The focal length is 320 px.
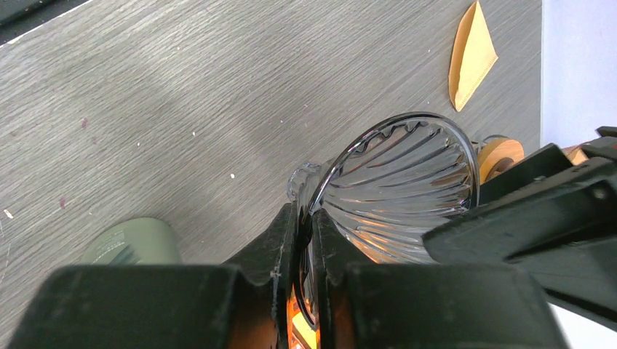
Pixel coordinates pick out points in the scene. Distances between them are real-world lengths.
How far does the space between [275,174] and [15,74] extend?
0.236 m

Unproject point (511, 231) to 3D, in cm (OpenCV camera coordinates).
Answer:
(8.9, 2.5, 13.7)

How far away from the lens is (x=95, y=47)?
246 millimetres

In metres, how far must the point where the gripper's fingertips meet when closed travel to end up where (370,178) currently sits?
0.037

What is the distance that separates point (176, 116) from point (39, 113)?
3.92 inches

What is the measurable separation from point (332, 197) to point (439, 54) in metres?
0.384

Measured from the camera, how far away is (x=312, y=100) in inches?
14.26

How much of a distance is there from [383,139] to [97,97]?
24.1 centimetres

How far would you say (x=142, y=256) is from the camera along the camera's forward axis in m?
0.247

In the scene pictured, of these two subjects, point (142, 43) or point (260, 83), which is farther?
point (260, 83)

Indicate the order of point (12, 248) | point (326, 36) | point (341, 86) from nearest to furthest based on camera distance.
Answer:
point (12, 248), point (326, 36), point (341, 86)

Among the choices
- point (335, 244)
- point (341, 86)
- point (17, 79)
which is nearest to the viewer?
point (335, 244)

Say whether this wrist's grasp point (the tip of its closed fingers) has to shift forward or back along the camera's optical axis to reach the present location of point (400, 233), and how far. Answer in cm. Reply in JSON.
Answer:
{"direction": "forward", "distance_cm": 1.9}

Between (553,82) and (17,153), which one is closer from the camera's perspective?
(17,153)

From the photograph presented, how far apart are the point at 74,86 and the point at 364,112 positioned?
11.98 inches

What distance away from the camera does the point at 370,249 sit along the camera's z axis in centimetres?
16.6

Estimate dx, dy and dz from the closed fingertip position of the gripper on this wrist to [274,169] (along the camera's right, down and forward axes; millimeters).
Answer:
(-38, -24, 218)

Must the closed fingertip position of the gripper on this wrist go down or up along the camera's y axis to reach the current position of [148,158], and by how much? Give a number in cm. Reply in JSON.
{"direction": "up", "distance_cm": 3.3}

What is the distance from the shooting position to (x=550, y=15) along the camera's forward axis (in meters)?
0.549

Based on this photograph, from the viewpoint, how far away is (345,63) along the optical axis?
1.209 feet

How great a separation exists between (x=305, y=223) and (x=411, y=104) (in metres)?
0.374

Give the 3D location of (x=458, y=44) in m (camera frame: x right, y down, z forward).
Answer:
(0.214, -0.189, 0.450)

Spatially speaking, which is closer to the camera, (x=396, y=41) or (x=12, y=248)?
(x=12, y=248)

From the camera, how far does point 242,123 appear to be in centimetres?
32.9

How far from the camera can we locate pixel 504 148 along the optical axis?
0.329 meters

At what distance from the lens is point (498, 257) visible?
0.144 m

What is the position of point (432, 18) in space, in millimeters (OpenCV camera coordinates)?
(162, -208, 414)
